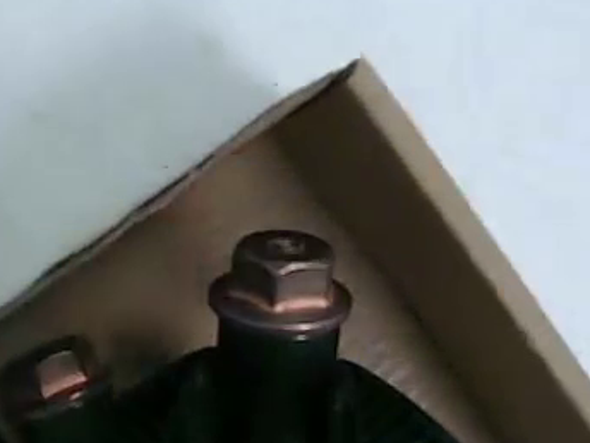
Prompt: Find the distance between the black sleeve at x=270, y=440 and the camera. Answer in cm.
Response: approximately 12.4 cm

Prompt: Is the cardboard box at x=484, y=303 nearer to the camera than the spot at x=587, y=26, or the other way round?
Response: the cardboard box at x=484, y=303

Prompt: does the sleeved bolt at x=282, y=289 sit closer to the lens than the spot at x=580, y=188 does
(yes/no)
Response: yes

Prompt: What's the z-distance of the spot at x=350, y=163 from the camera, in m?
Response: approximately 0.140 m

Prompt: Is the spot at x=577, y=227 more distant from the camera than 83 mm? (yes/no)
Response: yes

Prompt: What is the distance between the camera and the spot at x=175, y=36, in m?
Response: approximately 0.162 m

